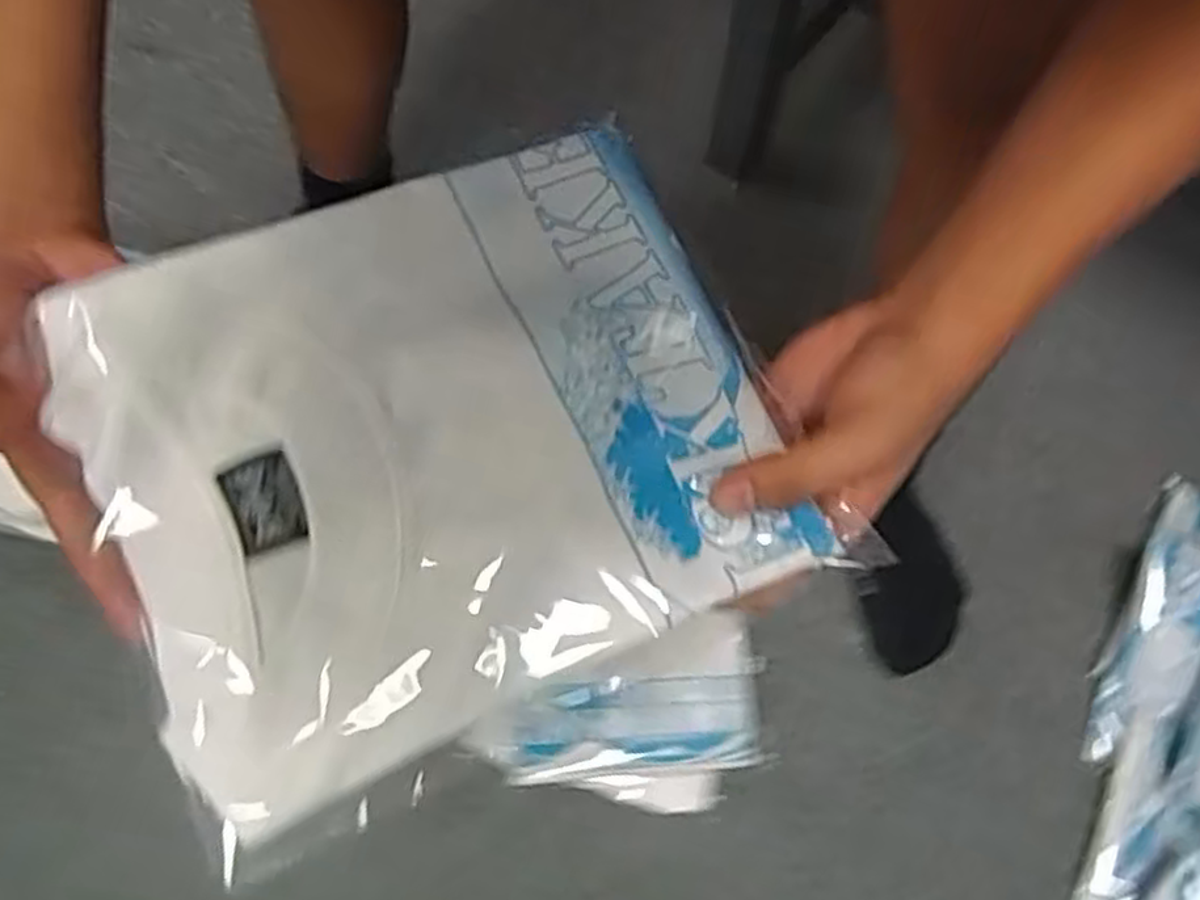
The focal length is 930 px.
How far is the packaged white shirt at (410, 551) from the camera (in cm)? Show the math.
Edge pixels: (178, 777), (873, 535)
Actual span ≈ 28.9 cm
Span in pixels = sqrt((873 - 178)^2 + (777 - 535)^2) = 736 px
Distance from the camera = focal length * actual span / span in pixels = 930 * 28.9 / 736 = 36.5 cm
